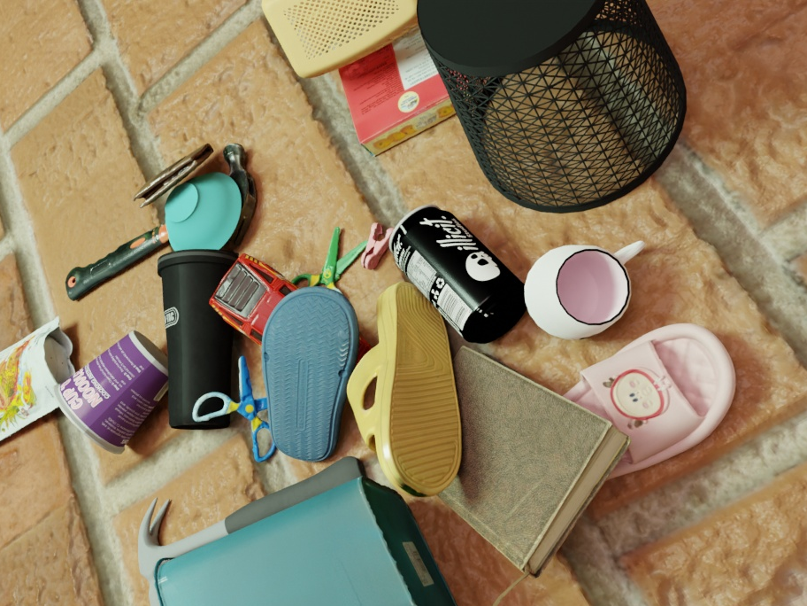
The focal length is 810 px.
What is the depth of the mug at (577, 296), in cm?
77.5
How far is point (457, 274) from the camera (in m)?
0.805
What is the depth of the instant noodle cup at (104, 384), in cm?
103.9
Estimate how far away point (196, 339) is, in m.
0.941
